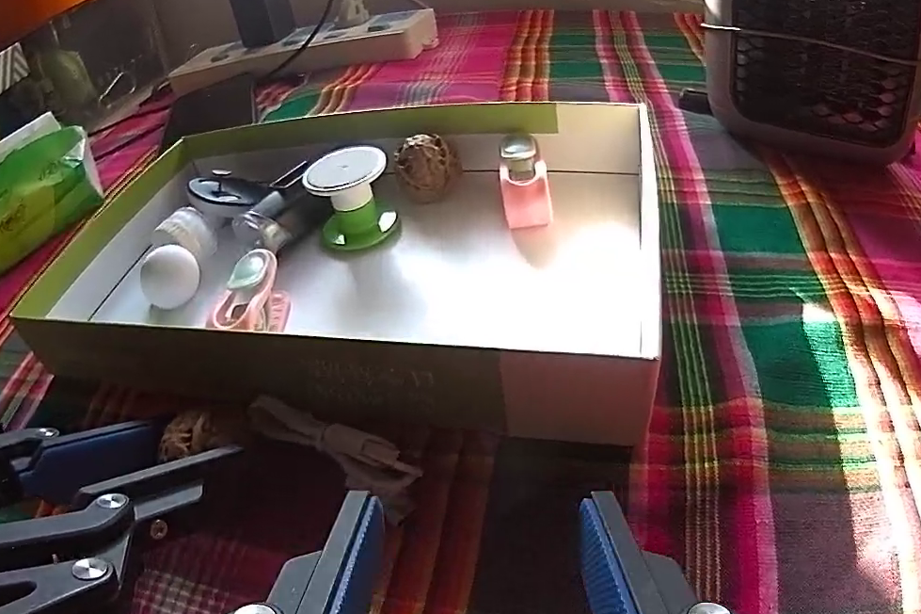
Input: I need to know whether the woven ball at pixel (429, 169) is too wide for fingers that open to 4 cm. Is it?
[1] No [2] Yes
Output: [1] No
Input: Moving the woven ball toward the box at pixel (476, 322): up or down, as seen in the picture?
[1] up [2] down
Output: [2] down
